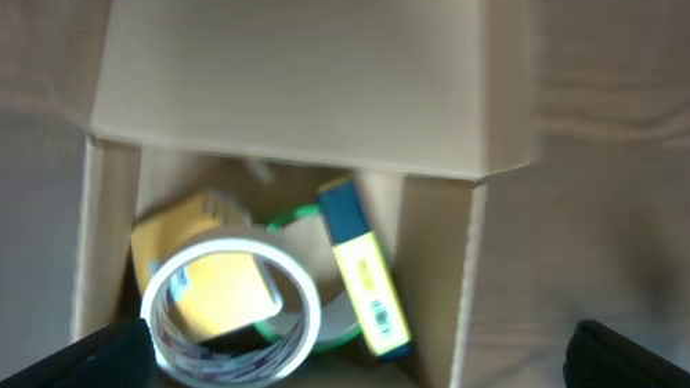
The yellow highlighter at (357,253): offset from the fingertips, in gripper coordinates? Right: 0.1 inches / down: 2.8 inches / forward: 5.4 inches
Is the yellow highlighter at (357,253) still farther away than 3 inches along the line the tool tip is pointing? Yes
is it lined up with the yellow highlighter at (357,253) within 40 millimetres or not No
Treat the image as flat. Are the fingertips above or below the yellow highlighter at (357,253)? Below
